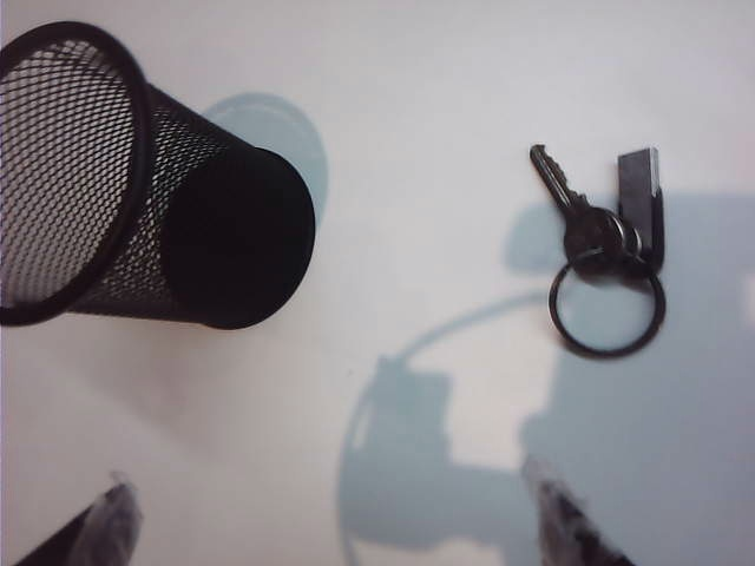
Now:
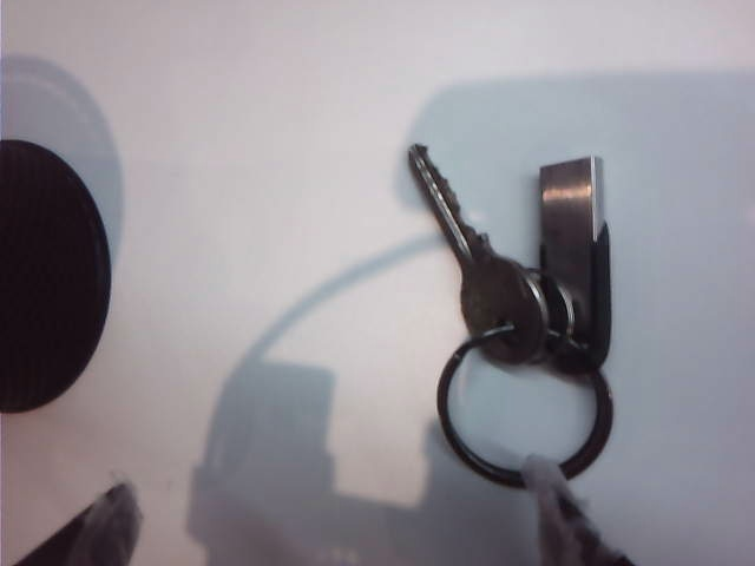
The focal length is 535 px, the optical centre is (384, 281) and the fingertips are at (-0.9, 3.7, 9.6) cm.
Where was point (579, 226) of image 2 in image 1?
[644, 189]
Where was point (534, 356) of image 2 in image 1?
[615, 267]
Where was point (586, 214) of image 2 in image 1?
[647, 182]
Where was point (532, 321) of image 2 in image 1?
[614, 245]
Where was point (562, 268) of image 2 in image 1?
[633, 215]
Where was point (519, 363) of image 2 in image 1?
[605, 273]
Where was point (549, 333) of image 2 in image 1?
[625, 253]
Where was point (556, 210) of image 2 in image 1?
[628, 181]
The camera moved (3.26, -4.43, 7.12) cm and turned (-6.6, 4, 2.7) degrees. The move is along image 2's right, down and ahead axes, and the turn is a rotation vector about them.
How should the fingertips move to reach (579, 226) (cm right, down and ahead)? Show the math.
Match in image 1: (644, 189)
Lens distortion: small
With the camera's turn undone = (644, 189) rotated by (6.6, -4, -2.7) degrees = (600, 116)
Disparity in y = 116 - 226 = -110 px
Pixels from centre = 116 - 281 = -165 px
Depth = (focal length * move down - pixels from centre * move ahead) / disparity = (535 * (-4.43) - (-165) * 7.12) / (-110) = (-2370.05 - (-1174.8)) / (-110) = -1195.25 / (-110) = 10.9 cm
Right of the camera = (x - centre x) * depth / focal length = (579 - 384) * 10.9 / 535 = 4.0 cm
Down from the camera = (y - centre y) * depth / focal length = (226 - 281) * 10.9 / 535 = -1.1 cm
From the fingertips = (right, down, depth) - fingertips = (4.0, -1.1, 10.9) - (-0.9, 3.7, 9.6) = (4.9, -4.8, 1.3) cm
Between the fingers? no
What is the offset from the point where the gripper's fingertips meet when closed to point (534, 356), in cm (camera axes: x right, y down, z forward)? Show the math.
Match in image 1: (615, 267)
Lens distortion: small
With the camera's turn undone = (615, 267) rotated by (6.6, -4, -2.7) degrees = (572, 196)
Disparity in y = 196 - 356 = -160 px
Pixels from centre = 196 - 281 = -85 px
Depth = (focal length * move down - pixels from centre * move ahead) / disparity = (535 * (-4.43) - (-85) * 7.12) / (-160) = (-2370.05 - (-605.2)) / (-160) = -1764.85 / (-160) = 11.0 cm
Right of the camera = (x - centre x) * depth / focal length = (534 - 384) * 11.0 / 535 = 3.1 cm
Down from the camera = (y - centre y) * depth / focal length = (356 - 281) * 11.0 / 535 = 1.5 cm
From the fingertips = (right, down, depth) - fingertips = (3.1, 1.5, 11.0) - (-0.9, 3.7, 9.6) = (4.0, -2.2, 1.4) cm
Between the fingers? no
